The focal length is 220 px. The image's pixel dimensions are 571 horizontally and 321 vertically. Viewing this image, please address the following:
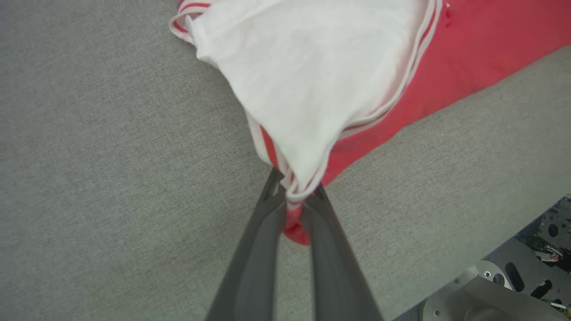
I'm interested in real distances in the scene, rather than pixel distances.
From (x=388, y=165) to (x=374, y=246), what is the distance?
0.207 ft

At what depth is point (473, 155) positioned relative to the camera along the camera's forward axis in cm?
17.5

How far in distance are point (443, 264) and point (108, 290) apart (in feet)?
0.84

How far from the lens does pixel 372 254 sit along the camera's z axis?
165 mm

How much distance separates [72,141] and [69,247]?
0.07 meters

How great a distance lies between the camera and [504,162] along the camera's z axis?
7.06 inches

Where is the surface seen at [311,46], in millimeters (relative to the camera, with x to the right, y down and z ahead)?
(15, -62, 127)

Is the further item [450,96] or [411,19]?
[450,96]

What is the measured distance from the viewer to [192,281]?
0.15 meters

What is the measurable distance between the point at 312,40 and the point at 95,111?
160mm

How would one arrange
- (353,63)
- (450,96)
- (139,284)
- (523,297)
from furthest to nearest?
1. (523,297)
2. (450,96)
3. (139,284)
4. (353,63)

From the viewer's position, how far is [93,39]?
0.16 metres

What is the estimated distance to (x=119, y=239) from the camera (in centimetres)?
14.8

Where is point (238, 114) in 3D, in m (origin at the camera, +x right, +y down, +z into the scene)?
(-0.034, -0.028, 0.159)

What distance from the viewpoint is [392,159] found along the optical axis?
6.57 inches

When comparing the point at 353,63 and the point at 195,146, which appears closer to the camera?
the point at 353,63

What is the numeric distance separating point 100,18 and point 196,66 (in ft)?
0.29

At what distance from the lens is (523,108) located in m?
0.18

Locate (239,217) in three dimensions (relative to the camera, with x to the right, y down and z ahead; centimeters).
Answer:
(-3.3, 4.6, 15.5)

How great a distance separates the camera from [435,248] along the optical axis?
173 millimetres

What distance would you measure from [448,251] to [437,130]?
3.94 inches

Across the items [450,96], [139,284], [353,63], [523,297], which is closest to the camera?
[353,63]

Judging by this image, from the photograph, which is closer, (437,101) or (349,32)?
(349,32)
